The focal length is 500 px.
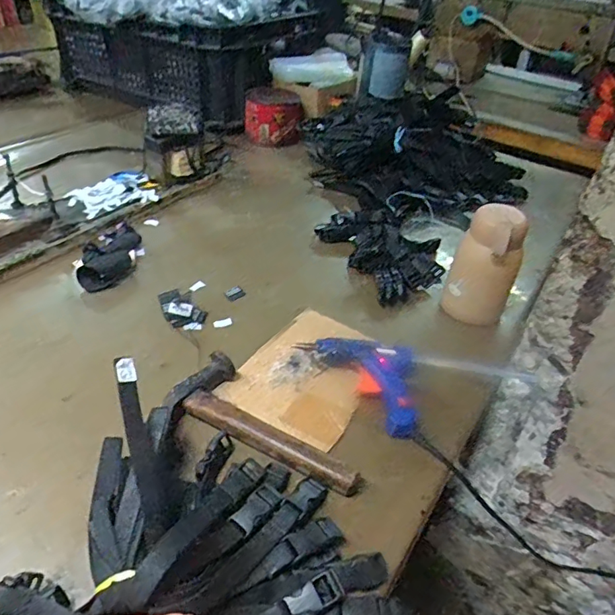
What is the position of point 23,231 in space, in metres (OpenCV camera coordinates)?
(-0.352, -0.095, 0.620)

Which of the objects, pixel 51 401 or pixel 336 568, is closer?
pixel 336 568

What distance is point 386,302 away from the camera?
0.635 meters

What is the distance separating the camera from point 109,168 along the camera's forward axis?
0.892m

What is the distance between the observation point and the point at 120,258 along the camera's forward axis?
2.077 feet

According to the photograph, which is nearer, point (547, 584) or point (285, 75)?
point (547, 584)

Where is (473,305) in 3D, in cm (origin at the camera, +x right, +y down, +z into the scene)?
(20.1, -0.3, 60.4)

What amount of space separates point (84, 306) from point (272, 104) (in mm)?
597

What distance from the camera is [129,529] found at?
0.339 meters

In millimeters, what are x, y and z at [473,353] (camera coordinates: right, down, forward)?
(210, 58, 632)

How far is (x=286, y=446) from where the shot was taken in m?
0.438

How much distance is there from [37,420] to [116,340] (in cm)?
11.9

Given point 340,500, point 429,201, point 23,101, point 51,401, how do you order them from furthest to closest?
point 23,101
point 429,201
point 51,401
point 340,500

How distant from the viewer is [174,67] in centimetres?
101.0

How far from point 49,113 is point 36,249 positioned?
28.67 inches

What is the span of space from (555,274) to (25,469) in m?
0.461

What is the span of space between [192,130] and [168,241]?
0.583ft

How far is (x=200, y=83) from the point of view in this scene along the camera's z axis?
974 millimetres

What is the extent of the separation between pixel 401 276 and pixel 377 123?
394mm

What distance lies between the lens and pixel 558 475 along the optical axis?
46.6 centimetres

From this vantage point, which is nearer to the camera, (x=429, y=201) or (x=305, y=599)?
(x=305, y=599)

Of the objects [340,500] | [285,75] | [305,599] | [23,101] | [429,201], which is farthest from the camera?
[23,101]

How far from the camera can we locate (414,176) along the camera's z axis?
2.942 feet
